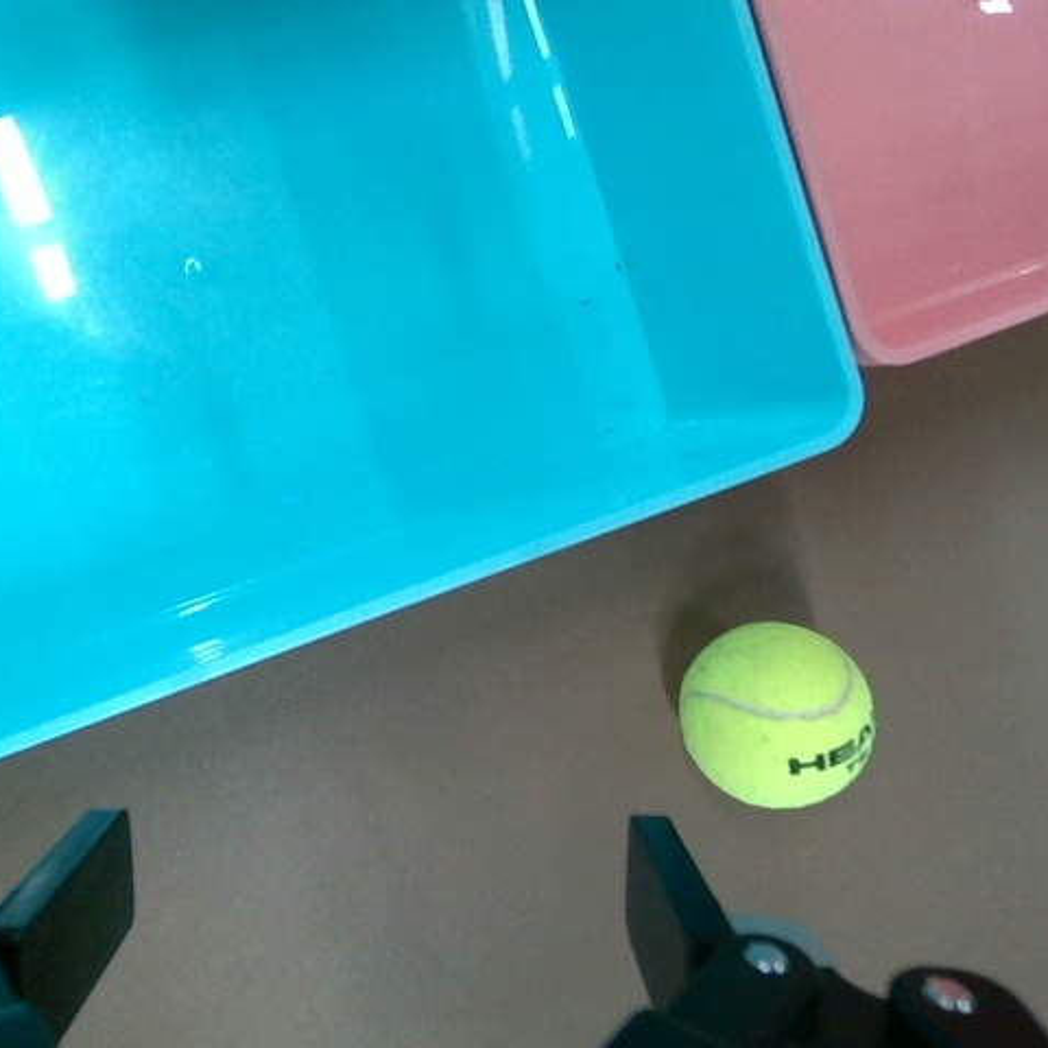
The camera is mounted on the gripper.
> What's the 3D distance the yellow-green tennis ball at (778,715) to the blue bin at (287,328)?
8.5 inches
